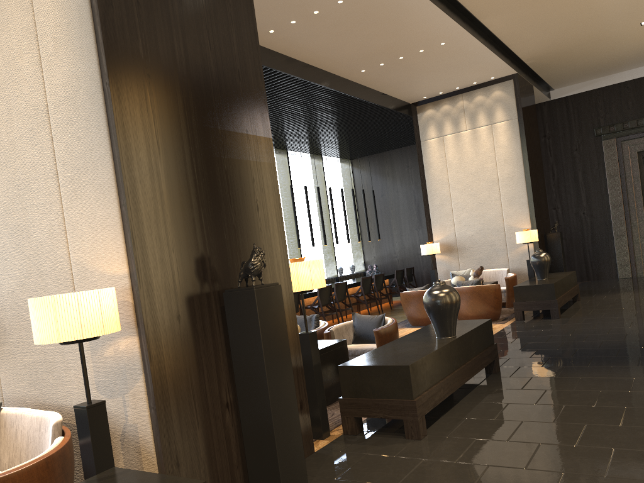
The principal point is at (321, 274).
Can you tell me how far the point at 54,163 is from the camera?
3076mm

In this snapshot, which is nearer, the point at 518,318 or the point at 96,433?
the point at 96,433

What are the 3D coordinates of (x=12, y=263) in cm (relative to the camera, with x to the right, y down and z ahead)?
(-190, -7, 341)

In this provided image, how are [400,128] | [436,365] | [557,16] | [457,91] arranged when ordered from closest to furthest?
[436,365] < [557,16] < [457,91] < [400,128]

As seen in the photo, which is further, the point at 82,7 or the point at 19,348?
the point at 19,348

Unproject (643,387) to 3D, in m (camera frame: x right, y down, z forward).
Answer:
(2.48, 0.87, 4.30)

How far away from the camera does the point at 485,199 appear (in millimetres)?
10662

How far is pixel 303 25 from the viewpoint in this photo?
6836mm

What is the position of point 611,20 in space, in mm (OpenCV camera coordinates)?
(4515, -3961, 8680)

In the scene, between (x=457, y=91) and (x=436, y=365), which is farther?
(x=457, y=91)

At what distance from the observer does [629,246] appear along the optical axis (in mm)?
12048

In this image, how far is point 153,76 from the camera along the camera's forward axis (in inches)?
116

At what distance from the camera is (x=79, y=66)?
2.87m

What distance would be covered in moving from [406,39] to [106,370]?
6530mm

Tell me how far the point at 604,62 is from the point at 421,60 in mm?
4671

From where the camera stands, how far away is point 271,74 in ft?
25.3

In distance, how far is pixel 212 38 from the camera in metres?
3.37

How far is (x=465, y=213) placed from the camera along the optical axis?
1090 cm

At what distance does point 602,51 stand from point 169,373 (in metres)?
10.5

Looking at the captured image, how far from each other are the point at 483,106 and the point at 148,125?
891 centimetres

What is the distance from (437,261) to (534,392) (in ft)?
22.6

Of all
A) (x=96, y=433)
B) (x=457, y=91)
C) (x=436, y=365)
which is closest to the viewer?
(x=96, y=433)

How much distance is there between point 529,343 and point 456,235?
4.79 meters
